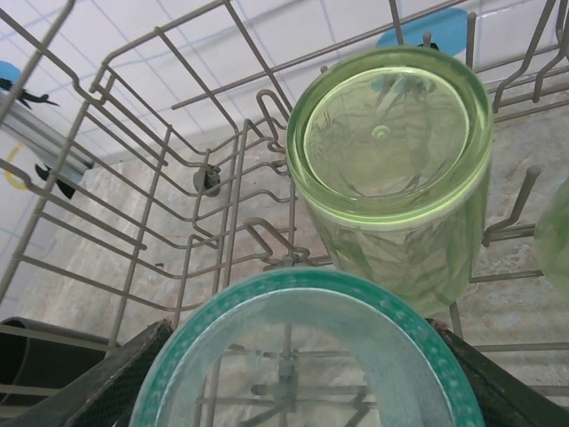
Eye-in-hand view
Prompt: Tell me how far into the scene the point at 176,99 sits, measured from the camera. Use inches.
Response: The camera is 18.1 in from the point at 176,99.

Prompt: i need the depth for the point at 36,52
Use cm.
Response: The camera is 22.5 cm from the point at 36,52.

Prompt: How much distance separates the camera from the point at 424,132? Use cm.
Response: About 10.0 cm.

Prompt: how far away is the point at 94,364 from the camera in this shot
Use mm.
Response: Estimated at 298 mm.

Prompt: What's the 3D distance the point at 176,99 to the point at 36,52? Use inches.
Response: About 9.4 in, straight-line.

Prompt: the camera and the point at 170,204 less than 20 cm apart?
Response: No

